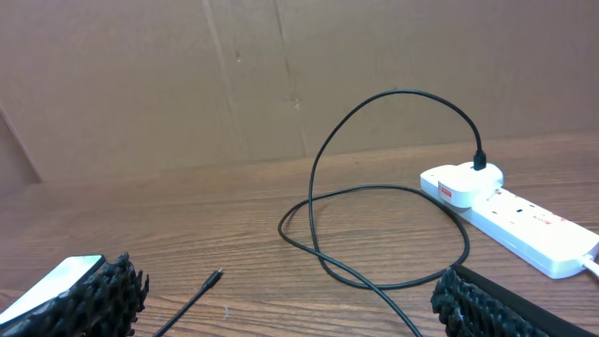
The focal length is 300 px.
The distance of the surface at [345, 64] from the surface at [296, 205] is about 28.1 cm.
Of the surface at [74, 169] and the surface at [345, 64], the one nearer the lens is the surface at [345, 64].
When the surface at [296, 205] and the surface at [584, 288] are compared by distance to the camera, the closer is the surface at [584, 288].
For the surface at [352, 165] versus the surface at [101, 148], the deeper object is the surface at [101, 148].
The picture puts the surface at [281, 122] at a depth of 64.3 cm.
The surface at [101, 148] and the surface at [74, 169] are 13.9 cm apart.
